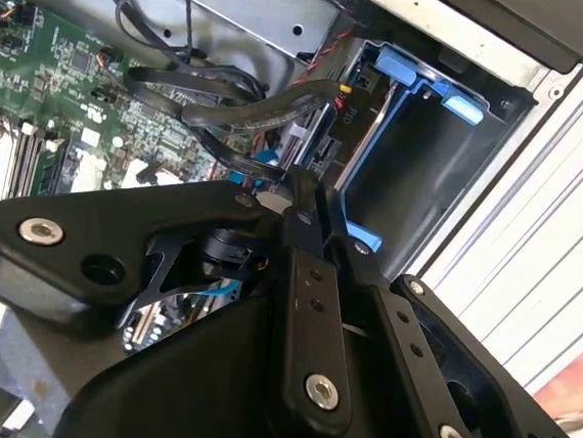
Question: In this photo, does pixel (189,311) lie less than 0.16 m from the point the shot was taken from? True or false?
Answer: False.

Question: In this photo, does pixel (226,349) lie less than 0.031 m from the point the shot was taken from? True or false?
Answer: False.

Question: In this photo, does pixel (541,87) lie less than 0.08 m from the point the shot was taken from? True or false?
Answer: False.

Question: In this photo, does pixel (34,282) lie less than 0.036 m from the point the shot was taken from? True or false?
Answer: False.

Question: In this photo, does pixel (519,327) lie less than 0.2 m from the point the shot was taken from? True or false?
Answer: False.

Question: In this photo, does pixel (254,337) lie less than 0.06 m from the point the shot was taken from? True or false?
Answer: False.

